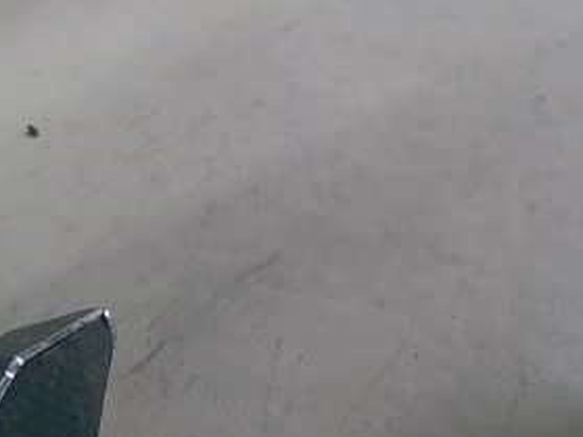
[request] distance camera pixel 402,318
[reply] 12.1 cm.
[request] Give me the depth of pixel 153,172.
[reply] 15.0 cm.
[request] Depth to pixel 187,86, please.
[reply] 16.8 cm.
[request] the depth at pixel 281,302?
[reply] 12.5 cm.
